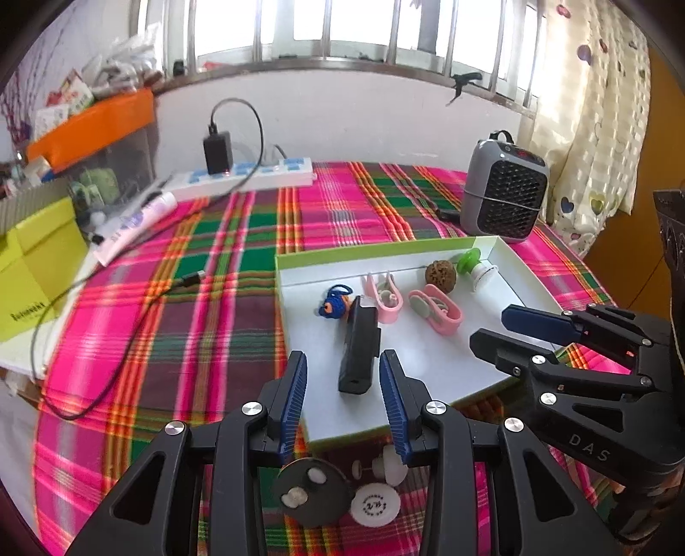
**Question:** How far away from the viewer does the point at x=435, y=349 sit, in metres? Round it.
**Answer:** 0.19 m

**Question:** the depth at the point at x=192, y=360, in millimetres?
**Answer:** 172 mm

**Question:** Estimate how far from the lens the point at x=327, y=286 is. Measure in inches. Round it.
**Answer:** 9 in

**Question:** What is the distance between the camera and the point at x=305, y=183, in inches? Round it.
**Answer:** 15 in

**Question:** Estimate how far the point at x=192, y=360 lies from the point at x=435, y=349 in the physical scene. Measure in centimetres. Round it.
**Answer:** 19 cm

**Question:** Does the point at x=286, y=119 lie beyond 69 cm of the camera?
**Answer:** no

